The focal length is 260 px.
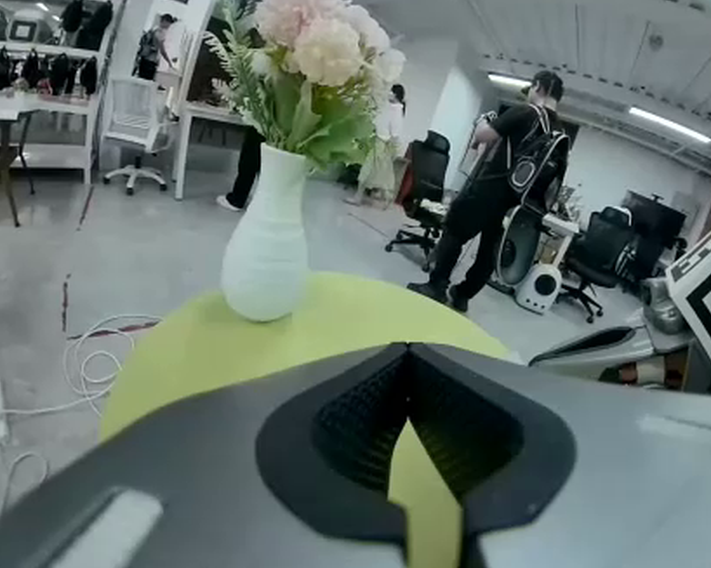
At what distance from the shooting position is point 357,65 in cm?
13.7

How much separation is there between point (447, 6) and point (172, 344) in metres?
4.014

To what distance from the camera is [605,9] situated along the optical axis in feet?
2.672

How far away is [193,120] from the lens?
96.91 inches

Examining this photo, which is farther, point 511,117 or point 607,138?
point 607,138

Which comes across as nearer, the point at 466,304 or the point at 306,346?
the point at 306,346

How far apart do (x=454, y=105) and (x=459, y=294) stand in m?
3.312

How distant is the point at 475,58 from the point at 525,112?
3.503 m

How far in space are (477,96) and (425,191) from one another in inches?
127.88

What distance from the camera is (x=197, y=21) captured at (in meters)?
2.871

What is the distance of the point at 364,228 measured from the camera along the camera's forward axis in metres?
2.600

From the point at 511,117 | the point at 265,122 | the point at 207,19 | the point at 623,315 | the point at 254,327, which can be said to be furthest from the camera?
the point at 207,19

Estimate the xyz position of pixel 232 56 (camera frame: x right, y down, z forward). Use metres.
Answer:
(-0.118, -0.188, 0.170)

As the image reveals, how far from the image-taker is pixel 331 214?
2693 mm

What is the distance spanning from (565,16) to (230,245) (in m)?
3.512

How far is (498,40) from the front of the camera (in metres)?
2.288

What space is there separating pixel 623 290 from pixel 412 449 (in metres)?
5.067

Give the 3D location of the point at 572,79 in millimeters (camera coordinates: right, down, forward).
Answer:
(3080, -2830, 2223)

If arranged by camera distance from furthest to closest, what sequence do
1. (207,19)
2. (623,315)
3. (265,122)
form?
(207,19) → (623,315) → (265,122)

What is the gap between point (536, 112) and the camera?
943 millimetres

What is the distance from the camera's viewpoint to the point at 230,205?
210.4 centimetres

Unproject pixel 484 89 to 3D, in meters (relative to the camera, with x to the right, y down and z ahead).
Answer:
(2.218, -3.398, 3.458)

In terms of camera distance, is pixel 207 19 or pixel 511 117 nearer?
pixel 511 117
